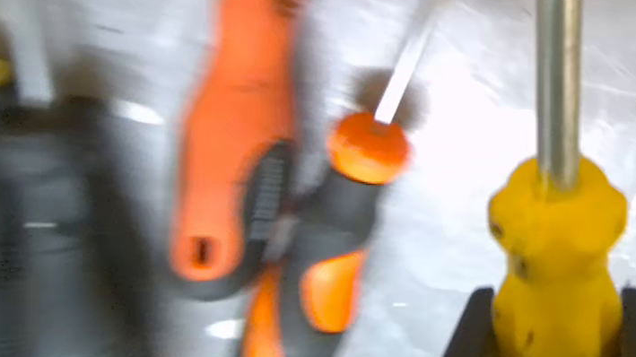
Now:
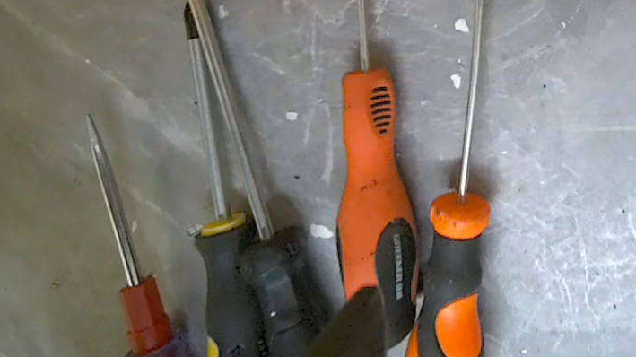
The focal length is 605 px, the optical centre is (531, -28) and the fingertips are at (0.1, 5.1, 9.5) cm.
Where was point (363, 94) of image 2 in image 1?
out of view
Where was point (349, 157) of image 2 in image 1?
[223, 37]
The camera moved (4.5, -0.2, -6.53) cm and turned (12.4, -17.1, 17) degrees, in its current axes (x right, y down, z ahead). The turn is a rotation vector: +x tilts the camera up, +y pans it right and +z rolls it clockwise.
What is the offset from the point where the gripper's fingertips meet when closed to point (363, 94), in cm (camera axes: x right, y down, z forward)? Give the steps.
Same point in image 1: out of view, so can't triangulate
Estimated depth ~ 20.3 cm
Right of the camera ~ -5.7 cm
Down from the camera ~ 3.8 cm
From the fingertips = (right, down, depth) - fingertips = (-5.7, 3.8, 20.3) - (0.1, 5.1, 9.5) = (-5.8, -1.3, 10.8) cm
Between the fingers? no
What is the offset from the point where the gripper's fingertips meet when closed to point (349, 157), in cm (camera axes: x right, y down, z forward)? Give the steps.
Same point in image 1: (223, 37)
Lens distortion: small
Corrected for the turn = (223, 37) rotated by (-12.4, 17.1, -17) degrees = (462, 221)
Shift in x = 462 - 349 = 113 px
Pixels from centre = 462 - 531 = -69 px
Depth = (focal length * move right - pixels from centre * move ahead) / shift = (605 * 4.5 - (-69) * (-6.53)) / 113 = (2722.5 - 450.57) / 113 = 2271.93 / 113 = 20.1 cm
Right of the camera ~ -6.1 cm
Down from the camera ~ 5.8 cm
From the fingertips = (right, down, depth) - fingertips = (-6.1, 5.8, 20.1) - (0.1, 5.1, 9.5) = (-6.2, 0.7, 10.6) cm
Between the fingers? no
